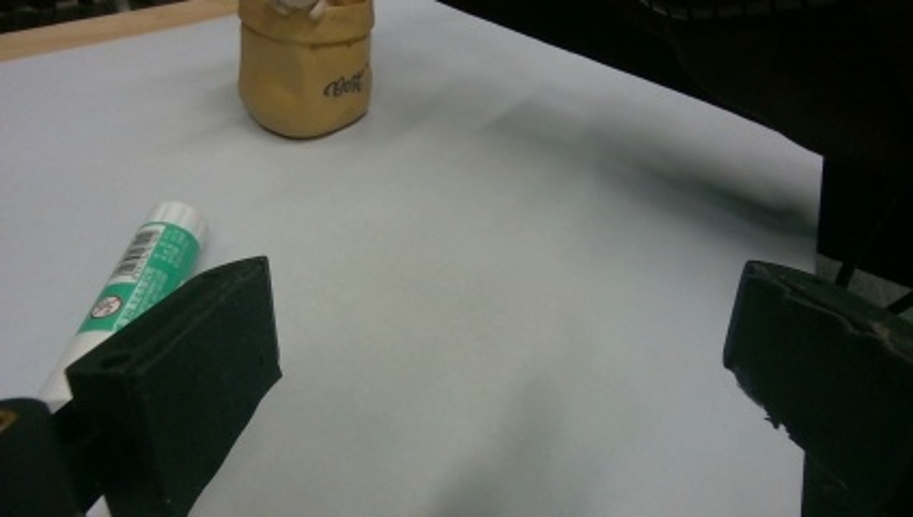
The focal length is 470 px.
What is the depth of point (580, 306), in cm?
22.9
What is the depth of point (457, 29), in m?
0.478
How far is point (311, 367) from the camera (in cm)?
18.3
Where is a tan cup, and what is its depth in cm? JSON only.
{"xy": [304, 63], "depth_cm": 26.0}
